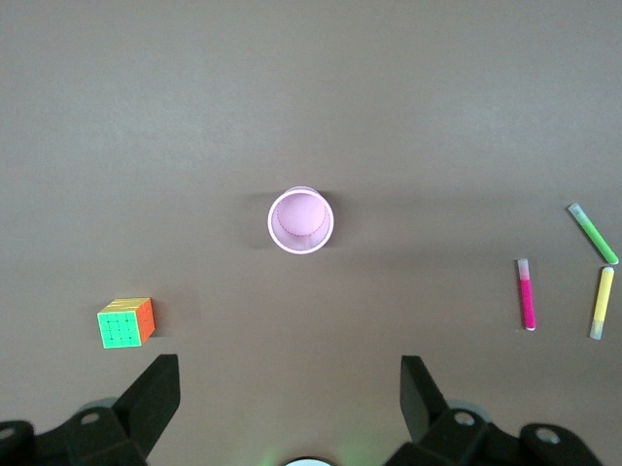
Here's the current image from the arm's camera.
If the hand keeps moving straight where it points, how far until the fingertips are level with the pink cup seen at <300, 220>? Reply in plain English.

The pink cup seen at <300, 220>: 44.1 centimeters.

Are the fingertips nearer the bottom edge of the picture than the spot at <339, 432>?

No.

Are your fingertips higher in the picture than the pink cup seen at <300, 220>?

No.

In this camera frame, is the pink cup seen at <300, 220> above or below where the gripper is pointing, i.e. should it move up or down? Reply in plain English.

It's up.

